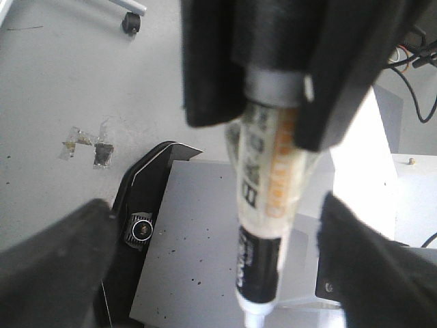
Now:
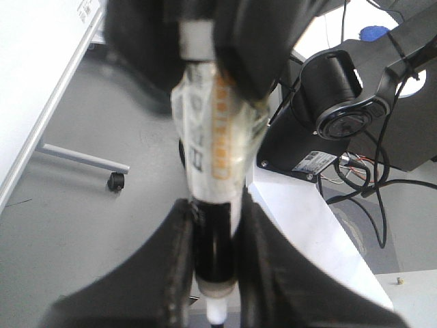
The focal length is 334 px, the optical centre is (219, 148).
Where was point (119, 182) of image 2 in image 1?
[135, 25]
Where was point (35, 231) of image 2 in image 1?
[48, 61]
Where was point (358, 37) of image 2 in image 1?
out of view
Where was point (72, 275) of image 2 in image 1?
[85, 110]
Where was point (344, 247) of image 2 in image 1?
[370, 118]
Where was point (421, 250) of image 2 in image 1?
[424, 147]
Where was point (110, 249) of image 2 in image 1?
[122, 93]
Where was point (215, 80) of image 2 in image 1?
moved
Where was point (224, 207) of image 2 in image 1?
moved
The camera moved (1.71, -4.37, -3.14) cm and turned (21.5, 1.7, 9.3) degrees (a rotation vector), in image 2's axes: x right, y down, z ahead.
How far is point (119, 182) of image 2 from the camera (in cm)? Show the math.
Same point in image 1: (135, 25)
Lens distortion: small
Corrected for the turn = (135, 25) rotated by (-21.5, -1.7, -9.3) degrees = (121, 170)
Disparity in y = 170 − 182 = -12 px
Pixels from centre = 170 − 148 = 22 px
Depth = (focal length × move down − pixels from centre × move ahead) / disparity = (334 × (-4.37) − 22 × (-3.14)) / (-12) = (-1459.58 − (-69.08)) / (-12) = -1390.5 / (-12) = 115.9 cm
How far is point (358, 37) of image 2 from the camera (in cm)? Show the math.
Same point in image 1: out of view, so can't triangulate
Depth by eye ≈ 39.4 cm
